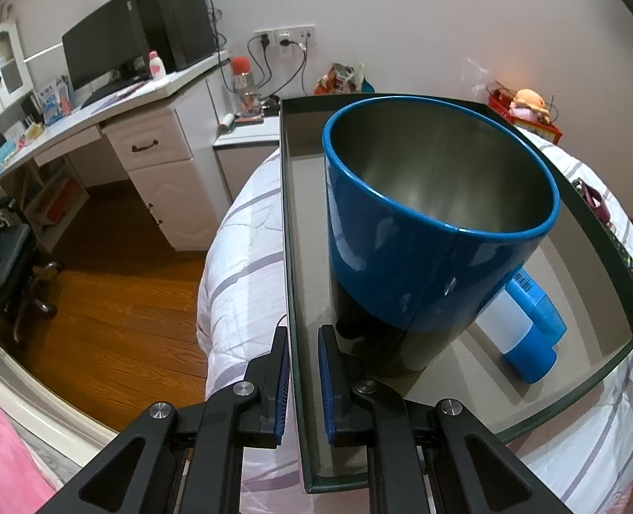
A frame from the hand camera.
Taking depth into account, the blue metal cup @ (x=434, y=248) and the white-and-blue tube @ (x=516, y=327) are 11.9 centimeters apart.
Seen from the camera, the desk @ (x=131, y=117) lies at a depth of 61.4 centimeters.
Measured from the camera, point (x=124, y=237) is 123.1 centimeters away.
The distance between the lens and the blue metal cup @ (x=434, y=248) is 5.0 centimeters.
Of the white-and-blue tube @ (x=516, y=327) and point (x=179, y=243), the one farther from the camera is point (x=179, y=243).
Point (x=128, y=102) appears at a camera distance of 57.2 centimeters.
